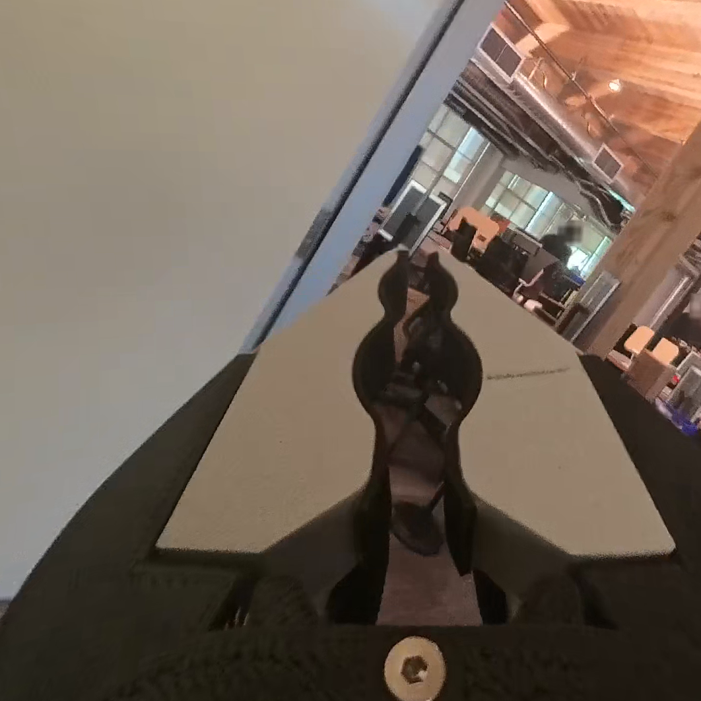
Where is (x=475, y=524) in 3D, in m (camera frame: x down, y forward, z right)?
(0.023, 0.071, 0.017)

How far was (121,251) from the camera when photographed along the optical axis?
91.2 cm

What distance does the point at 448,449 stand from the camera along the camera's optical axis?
0.078 m

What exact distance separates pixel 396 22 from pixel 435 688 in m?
1.031

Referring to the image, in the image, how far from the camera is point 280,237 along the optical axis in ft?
3.383

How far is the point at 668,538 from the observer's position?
63 millimetres

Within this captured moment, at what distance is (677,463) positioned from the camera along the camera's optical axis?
0.071 meters

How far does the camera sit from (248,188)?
94.3 centimetres

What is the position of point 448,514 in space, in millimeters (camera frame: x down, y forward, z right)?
(24, 79, 15)

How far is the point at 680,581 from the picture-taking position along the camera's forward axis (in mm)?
59

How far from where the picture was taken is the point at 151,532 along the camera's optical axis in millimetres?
73

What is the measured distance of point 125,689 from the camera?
0.182 ft

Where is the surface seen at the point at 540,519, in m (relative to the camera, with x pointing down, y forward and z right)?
(0.021, 0.067, 0.025)
